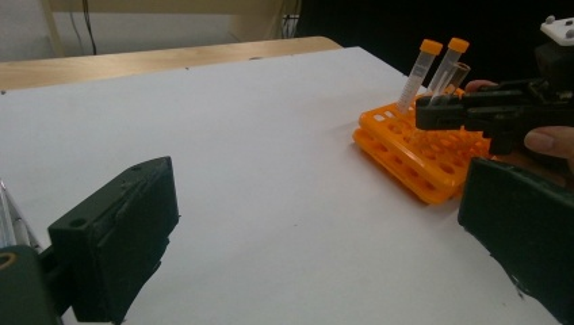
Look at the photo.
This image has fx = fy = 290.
### Need the farther of the surface at (405, 30) and the surface at (416, 270) from the camera. Reply in plain English.
Comparing the surface at (416, 270) and the surface at (405, 30), the more distant object is the surface at (405, 30).

### How far does the surface at (416, 270) sit from the surface at (22, 175)? Reply in plain English.
Going straight from the surface at (22, 175) to the surface at (416, 270) covers 339 mm.

### nearer the camera? the surface at (307, 14) or the surface at (374, 122)
Reply in plain English.
Of the two, the surface at (307, 14) and the surface at (374, 122), the one nearest the camera is the surface at (374, 122).

### Could you estimate how far the surface at (485, 134) is from the camera? Reply in plain English.
The estimated depth of the surface at (485, 134) from the camera is 262 mm.

### Camera distance of the surface at (186, 156)? Reply in plain English.
The estimated depth of the surface at (186, 156) from the camera is 294 mm.

### Depth to the surface at (22, 175), please. Reply in plain English.
Measured from the camera, the surface at (22, 175) is 236 mm away.

